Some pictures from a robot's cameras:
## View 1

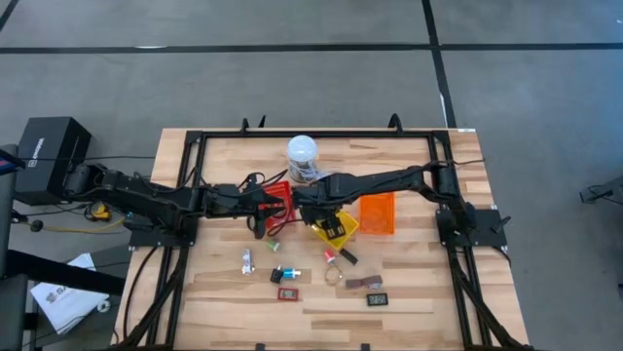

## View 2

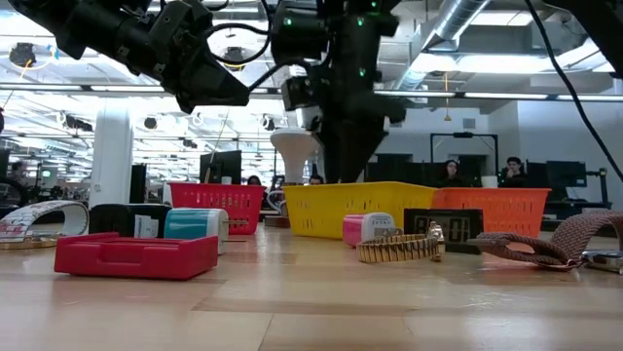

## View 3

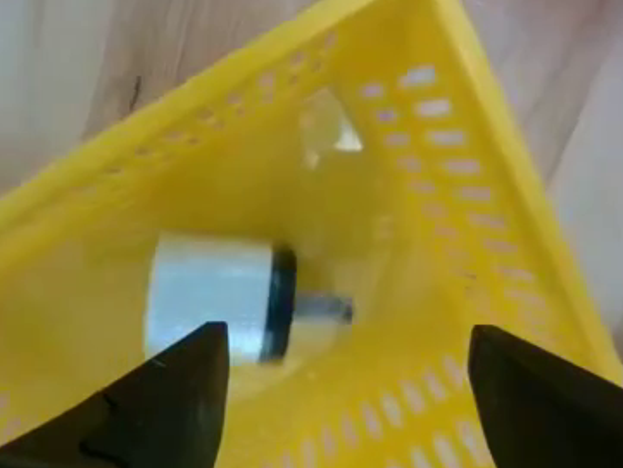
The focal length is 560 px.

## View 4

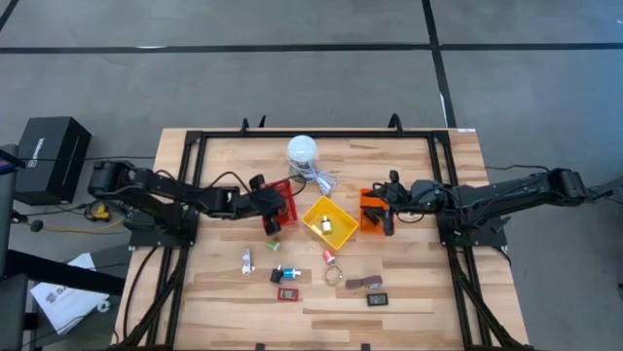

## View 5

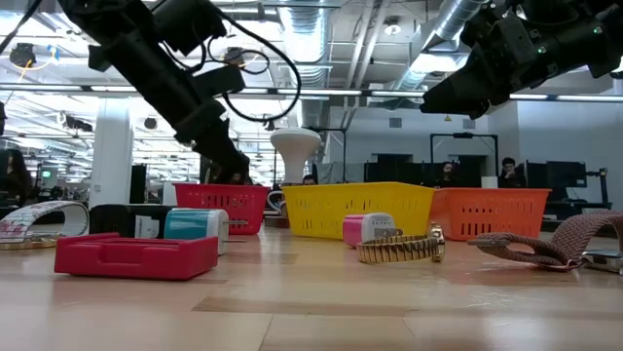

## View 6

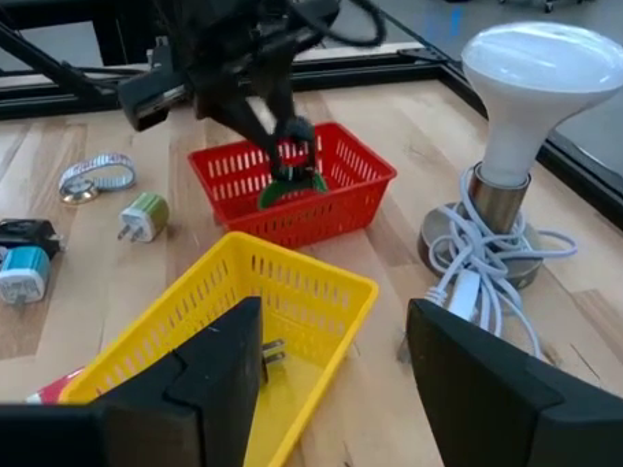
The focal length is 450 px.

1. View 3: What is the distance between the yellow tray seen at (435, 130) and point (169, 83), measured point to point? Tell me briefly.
Somewhere around 2.8 in.
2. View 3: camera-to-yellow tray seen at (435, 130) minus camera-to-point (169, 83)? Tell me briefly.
Estimated -1.0 in.
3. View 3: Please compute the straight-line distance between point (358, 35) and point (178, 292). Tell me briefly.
They're about 2.7 in apart.
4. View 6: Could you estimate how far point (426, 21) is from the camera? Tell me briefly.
The depth is 148.9 in.
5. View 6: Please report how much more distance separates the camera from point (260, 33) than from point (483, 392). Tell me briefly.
The gap is 9.8 in.
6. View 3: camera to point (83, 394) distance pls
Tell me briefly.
It's 6.3 in away.
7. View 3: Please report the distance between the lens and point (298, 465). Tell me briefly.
That's 6.4 in.
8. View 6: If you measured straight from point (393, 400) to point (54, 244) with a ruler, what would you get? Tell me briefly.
I get 11.6 in.
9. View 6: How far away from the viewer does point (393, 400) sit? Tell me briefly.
Estimated at 10.9 in.
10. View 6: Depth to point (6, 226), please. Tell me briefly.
About 13.8 in.
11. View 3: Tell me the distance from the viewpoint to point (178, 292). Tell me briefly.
It's roughly 5.1 in from the lens.
